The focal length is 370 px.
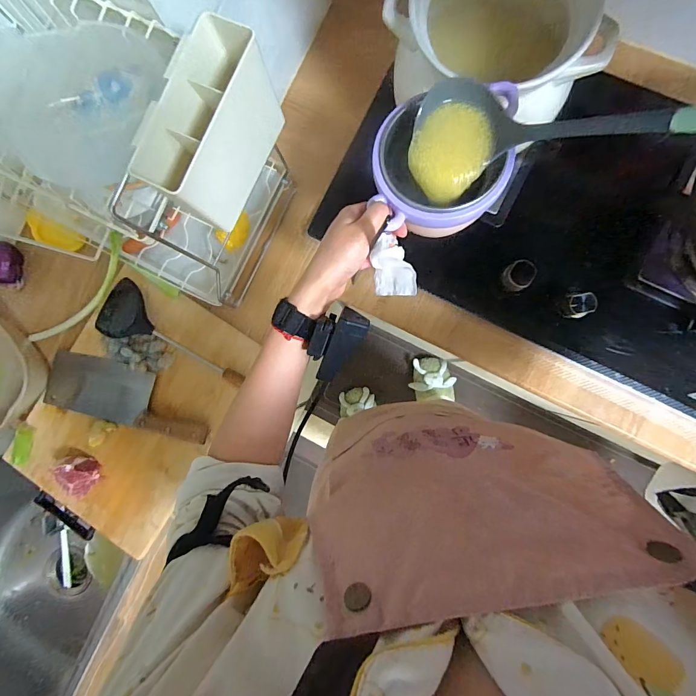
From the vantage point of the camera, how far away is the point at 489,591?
209 mm

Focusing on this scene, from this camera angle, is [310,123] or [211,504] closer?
[211,504]

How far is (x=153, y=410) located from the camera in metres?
0.605

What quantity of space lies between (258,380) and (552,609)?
0.869 feet

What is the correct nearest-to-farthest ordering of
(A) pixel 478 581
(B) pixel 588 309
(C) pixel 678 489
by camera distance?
(A) pixel 478 581 < (B) pixel 588 309 < (C) pixel 678 489

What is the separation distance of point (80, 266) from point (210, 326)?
10.18 inches

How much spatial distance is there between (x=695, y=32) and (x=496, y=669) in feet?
2.657

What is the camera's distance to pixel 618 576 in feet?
0.672

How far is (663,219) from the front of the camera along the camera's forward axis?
1.779ft

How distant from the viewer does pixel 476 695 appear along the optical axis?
174 millimetres

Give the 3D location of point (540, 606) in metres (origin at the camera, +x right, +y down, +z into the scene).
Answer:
(0.102, 0.137, 0.198)

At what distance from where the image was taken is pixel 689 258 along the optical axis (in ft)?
1.759

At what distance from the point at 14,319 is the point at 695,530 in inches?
50.38

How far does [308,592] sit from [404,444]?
0.196 metres

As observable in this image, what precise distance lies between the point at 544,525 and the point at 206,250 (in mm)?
600

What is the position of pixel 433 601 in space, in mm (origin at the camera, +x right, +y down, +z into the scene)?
(48, 142, 208)

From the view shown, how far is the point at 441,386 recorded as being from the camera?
122.8 cm

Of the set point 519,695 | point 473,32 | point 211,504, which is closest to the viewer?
point 519,695

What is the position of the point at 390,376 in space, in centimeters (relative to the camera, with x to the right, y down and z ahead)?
(15.2, 10.0, 133.0)

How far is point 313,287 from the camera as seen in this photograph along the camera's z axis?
0.347 metres

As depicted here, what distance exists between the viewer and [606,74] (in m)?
0.589

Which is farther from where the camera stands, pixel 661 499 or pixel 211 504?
pixel 661 499

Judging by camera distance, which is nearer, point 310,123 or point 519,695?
point 519,695
